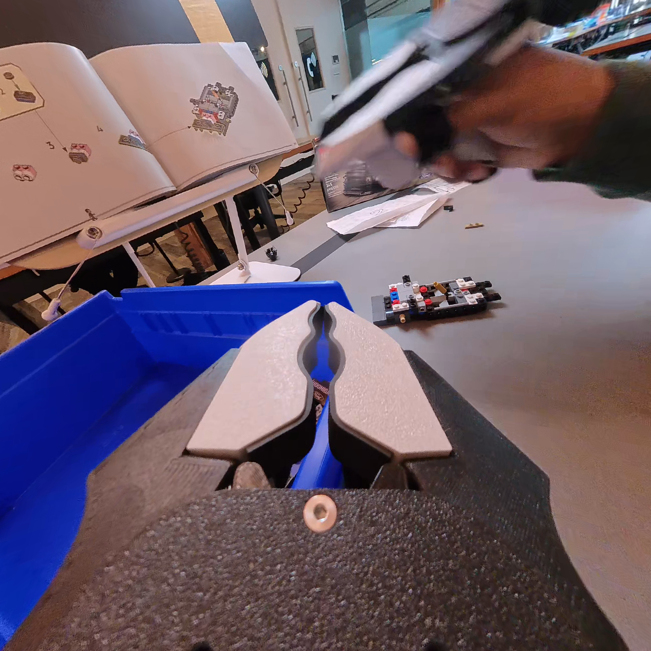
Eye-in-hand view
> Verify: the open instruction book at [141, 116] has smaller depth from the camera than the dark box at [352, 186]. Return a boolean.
True
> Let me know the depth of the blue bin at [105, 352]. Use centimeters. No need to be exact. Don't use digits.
Thirty centimetres.
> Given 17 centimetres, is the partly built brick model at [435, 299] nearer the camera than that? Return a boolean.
False
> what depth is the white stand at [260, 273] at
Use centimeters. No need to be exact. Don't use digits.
Forty-eight centimetres.
